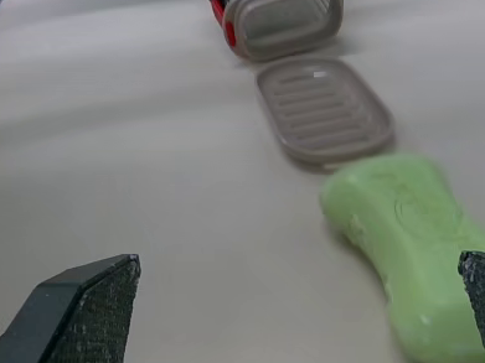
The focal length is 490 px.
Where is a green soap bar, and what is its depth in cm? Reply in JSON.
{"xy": [393, 203], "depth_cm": 16.8}
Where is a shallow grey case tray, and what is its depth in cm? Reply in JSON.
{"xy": [326, 117], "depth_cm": 24.0}
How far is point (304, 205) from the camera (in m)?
0.201
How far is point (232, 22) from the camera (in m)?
0.289
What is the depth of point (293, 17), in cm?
29.6
